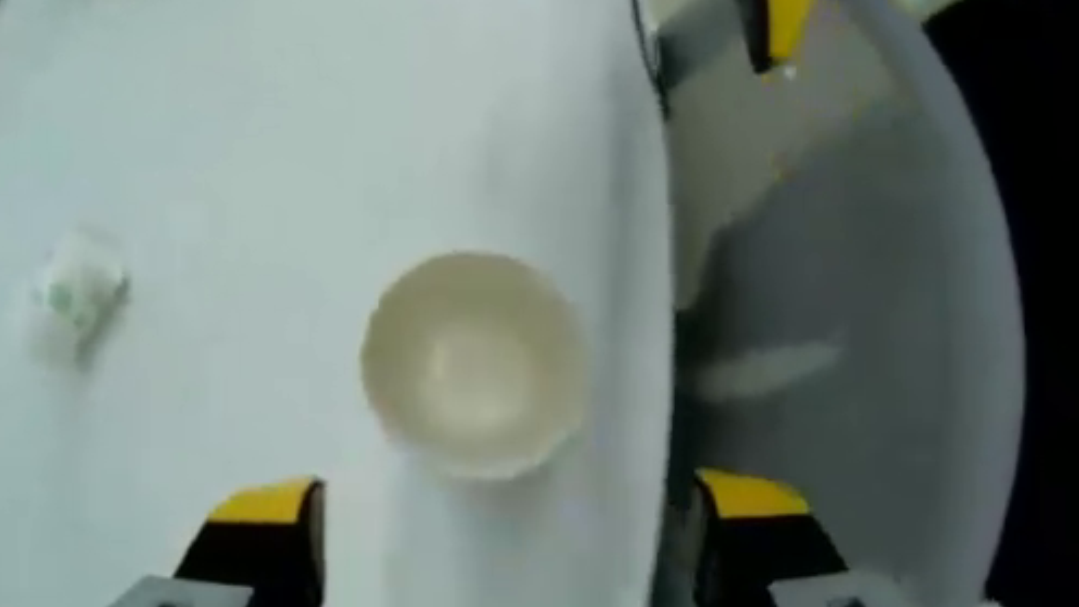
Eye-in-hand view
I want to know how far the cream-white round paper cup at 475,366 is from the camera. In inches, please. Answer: 6.0 in
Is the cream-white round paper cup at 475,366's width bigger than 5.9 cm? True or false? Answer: true
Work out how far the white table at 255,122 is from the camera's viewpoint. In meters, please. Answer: 0.276 m
